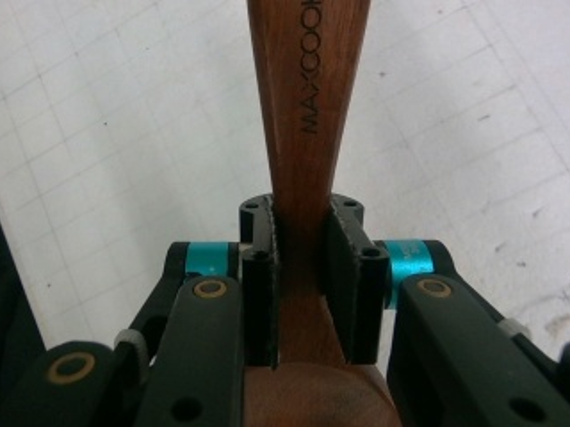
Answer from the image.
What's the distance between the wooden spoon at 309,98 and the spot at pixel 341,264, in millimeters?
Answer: 35mm
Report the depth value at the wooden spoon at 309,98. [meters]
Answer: 0.074m
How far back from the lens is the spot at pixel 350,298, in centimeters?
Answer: 7.8cm
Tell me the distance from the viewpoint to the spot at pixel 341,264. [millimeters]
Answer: 84mm
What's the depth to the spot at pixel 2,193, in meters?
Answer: 0.191m
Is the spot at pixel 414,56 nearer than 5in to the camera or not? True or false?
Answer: false
